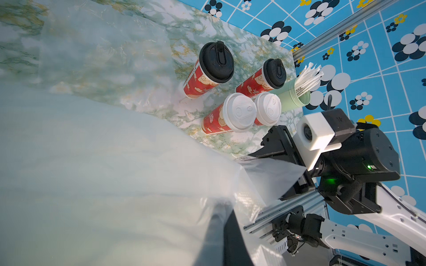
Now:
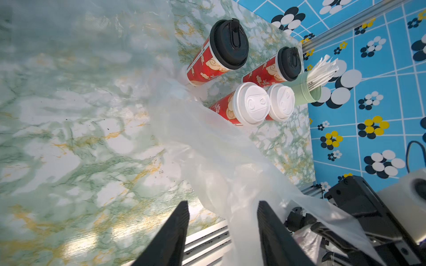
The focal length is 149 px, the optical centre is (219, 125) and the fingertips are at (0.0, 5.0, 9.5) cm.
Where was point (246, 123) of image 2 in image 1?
[236, 129]
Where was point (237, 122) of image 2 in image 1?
[228, 128]
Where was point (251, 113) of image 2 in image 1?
[239, 119]
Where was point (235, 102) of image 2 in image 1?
[224, 111]
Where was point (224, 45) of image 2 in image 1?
[211, 64]
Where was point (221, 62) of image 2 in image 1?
[210, 78]
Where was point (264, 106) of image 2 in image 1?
[251, 112]
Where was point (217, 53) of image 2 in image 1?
[206, 71]
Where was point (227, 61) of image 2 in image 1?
[215, 77]
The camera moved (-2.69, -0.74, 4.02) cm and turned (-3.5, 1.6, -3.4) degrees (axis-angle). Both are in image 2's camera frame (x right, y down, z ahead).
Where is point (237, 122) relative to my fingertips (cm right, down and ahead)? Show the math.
Match in image 1: (228, 128)
Lens distortion: small
With the camera's turn undone = (228, 128) rotated by (3.5, -1.6, 3.4) degrees = (224, 119)
Shift in x = 224 − 237 = -13 px
Pixels from centre = 224 − 219 = 5 px
Depth = (focal length × move right − pixels from centre × move ahead) / shift = (149 × (-2.69) − 5 × 4.02) / (-13) = (-400.81 − 20.1) / (-13) = -420.91 / (-13) = 32.4 cm
Right of the camera = (x − centre x) × depth / focal length = (237 − 219) × 32.4 / 149 = 3.9 cm
Down from the camera = (y − centre y) × depth / focal length = (122 − 125) × 32.4 / 149 = -0.7 cm
From the fingertips = (right, down, depth) − fingertips = (3.9, -0.7, 32.4) − (0.0, 5.0, 9.5) = (3.9, -5.7, 22.9) cm
Between the fingers? no
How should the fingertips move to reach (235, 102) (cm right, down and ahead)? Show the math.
Match in image 1: (224, 111)
Lens distortion: small
With the camera's turn undone = (224, 111) rotated by (3.5, -1.6, 3.4) degrees = (221, 102)
Shift in x = 221 − 235 = -14 px
Pixels from centre = 221 − 219 = 2 px
Depth = (focal length × move right − pixels from centre × move ahead) / shift = (149 × (-2.69) − 2 × 4.02) / (-14) = (-400.81 − 8.04) / (-14) = -408.85 / (-14) = 29.2 cm
Right of the camera ≈ 3.1 cm
Down from the camera ≈ -4.2 cm
From the fingertips = (right, down, depth) − fingertips = (3.1, -4.2, 29.2) − (0.0, 5.0, 9.5) = (3.1, -9.2, 19.7) cm
Between the fingers? no
